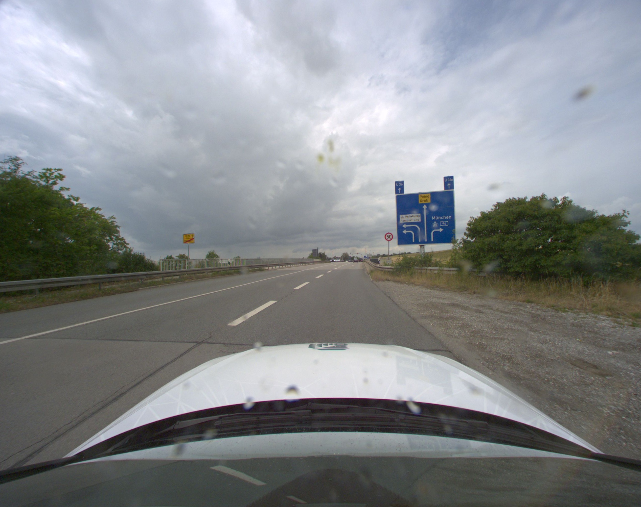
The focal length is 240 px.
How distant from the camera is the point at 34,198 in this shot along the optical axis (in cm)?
1041

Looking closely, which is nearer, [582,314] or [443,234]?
[582,314]

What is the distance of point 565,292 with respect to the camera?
6.46 metres

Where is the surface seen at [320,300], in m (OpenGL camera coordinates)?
(-0.15, -1.62, -8.07)

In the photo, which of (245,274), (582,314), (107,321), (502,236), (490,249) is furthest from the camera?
(245,274)

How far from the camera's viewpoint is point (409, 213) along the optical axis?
641 inches

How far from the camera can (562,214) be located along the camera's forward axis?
685 cm

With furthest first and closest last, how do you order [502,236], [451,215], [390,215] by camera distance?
[390,215]
[451,215]
[502,236]

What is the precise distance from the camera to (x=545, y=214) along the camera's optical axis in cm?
740

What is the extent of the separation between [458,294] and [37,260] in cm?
1815

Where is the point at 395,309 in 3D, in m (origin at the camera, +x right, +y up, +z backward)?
(1.90, -1.54, -6.47)

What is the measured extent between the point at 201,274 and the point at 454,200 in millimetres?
17743

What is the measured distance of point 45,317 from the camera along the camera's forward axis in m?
6.20

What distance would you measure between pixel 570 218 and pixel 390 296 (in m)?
5.58

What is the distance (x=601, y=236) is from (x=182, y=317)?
10624mm

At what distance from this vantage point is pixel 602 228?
20.3ft

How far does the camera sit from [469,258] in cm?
986

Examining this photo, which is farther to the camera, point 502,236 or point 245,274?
point 245,274

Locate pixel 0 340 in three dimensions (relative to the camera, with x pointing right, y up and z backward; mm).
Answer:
(-5972, -1598, -4415)

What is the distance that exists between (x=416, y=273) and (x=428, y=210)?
16.0ft

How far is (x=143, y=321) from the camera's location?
5502mm

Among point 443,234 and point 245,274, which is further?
point 245,274

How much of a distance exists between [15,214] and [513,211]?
1939cm
